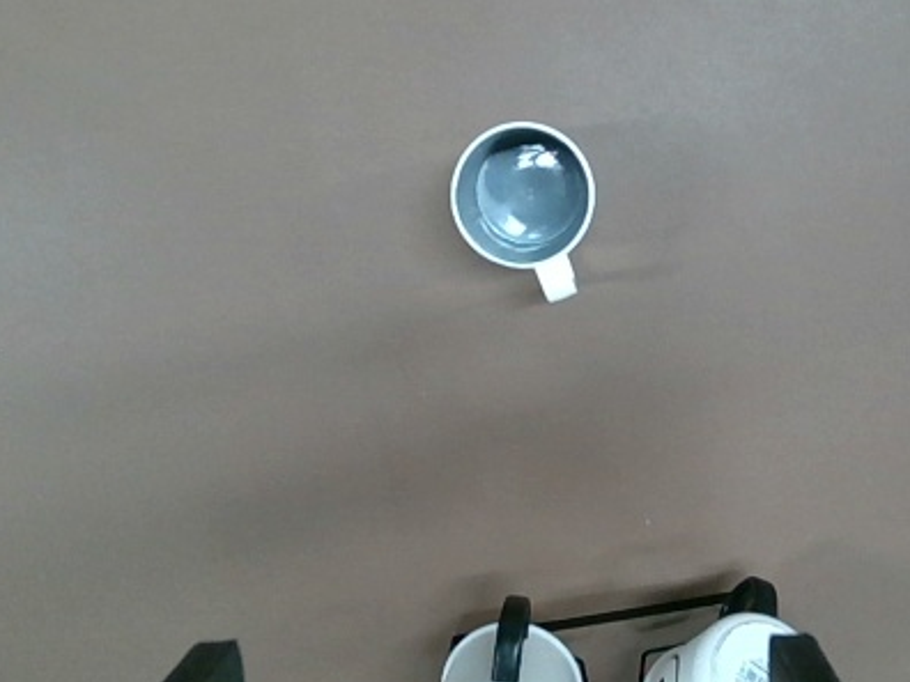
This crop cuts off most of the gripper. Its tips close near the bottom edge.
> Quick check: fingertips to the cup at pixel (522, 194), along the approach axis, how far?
43.6 cm
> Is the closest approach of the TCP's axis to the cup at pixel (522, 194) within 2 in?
no
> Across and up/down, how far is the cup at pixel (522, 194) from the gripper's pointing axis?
left by 1.4 cm; up by 9.9 cm
